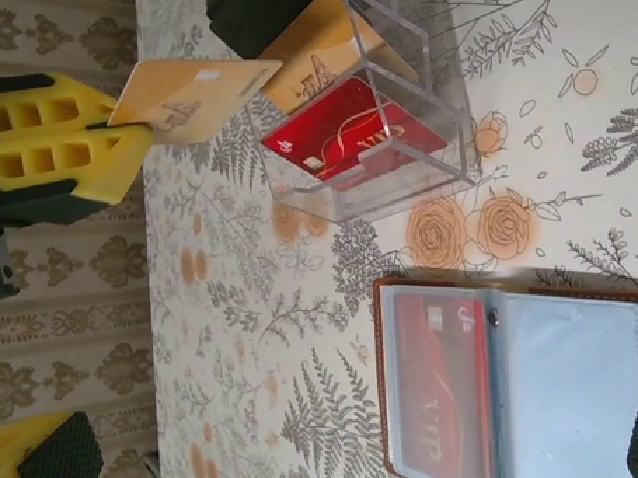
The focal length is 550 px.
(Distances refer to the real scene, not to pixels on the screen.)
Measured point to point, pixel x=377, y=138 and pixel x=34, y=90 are 14.2 centimeters apart.
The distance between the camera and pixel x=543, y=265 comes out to 20.8 centimeters.
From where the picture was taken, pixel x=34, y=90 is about 22.0 centimeters away.
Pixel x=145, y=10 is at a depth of 63.7 centimeters.
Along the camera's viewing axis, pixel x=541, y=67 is 20.2 centimeters out.
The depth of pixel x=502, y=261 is 22.5 centimeters.
